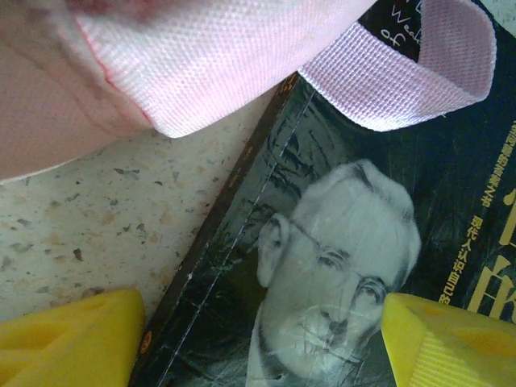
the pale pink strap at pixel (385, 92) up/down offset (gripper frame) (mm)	58 up
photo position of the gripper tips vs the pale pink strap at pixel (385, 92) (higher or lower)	lower
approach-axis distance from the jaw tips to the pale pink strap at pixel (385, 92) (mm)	26
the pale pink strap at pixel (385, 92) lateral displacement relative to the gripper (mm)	35 right
